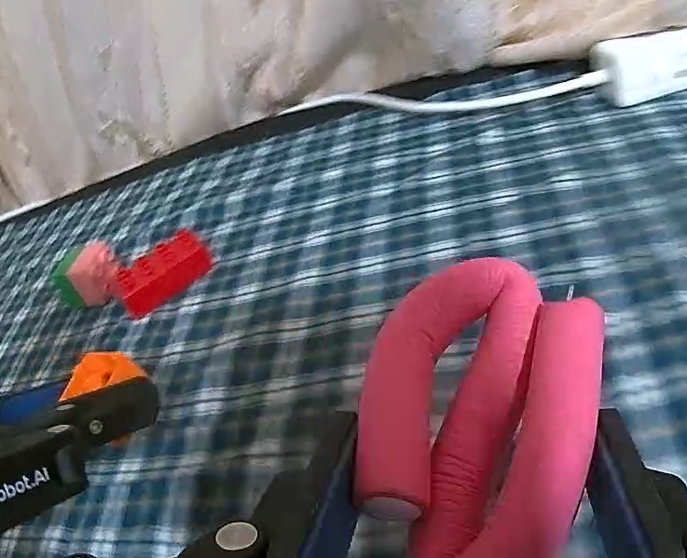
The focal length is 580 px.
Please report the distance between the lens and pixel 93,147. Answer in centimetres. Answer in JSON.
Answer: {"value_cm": 56.5}
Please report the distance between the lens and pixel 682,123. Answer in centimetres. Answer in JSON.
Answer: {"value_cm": 32.1}
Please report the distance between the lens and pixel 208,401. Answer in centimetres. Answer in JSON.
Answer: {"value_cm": 26.9}
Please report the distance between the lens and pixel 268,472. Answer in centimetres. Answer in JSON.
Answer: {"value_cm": 22.4}
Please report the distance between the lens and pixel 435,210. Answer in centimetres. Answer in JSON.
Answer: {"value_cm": 32.9}
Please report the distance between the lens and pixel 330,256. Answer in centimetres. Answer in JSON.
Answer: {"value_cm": 32.7}
